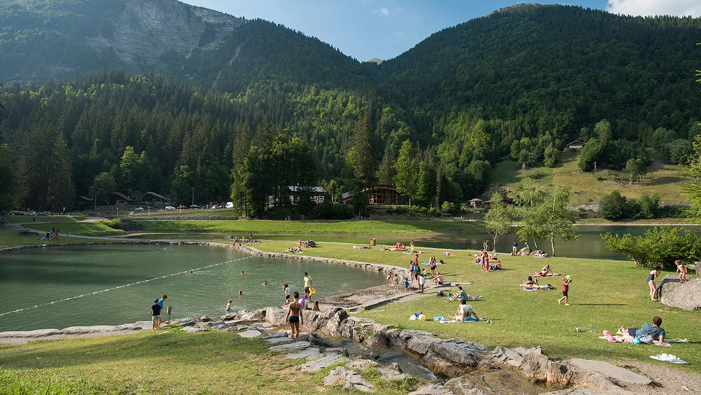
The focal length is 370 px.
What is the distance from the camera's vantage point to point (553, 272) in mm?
25359

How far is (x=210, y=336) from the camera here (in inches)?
566

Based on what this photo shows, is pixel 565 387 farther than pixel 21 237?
No

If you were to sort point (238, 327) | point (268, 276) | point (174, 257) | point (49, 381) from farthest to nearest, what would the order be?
point (174, 257), point (268, 276), point (238, 327), point (49, 381)

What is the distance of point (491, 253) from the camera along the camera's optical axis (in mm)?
34500

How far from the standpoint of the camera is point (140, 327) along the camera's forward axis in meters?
17.0

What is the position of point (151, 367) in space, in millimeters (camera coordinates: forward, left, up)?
(10352, 5528, -4710)

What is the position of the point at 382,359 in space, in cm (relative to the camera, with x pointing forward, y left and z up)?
(1231, -106, -534)

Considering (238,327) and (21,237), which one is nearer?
(238,327)

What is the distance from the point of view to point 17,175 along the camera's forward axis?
223 feet

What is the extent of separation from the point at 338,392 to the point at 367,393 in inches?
25.9

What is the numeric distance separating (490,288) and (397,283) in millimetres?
7156

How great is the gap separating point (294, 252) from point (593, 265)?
29376 mm

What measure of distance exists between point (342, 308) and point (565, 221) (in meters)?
30.7

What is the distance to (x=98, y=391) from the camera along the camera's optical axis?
7.44 meters

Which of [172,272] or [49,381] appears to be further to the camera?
[172,272]

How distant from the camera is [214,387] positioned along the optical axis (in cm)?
859

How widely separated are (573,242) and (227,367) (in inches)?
2414

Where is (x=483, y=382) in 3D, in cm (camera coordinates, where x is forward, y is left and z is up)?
(960, -344, -477)

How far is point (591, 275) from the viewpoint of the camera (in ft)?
74.9

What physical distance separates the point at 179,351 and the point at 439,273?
57.7 feet

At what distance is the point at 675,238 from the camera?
2320 centimetres

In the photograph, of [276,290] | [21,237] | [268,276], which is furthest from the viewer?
[21,237]
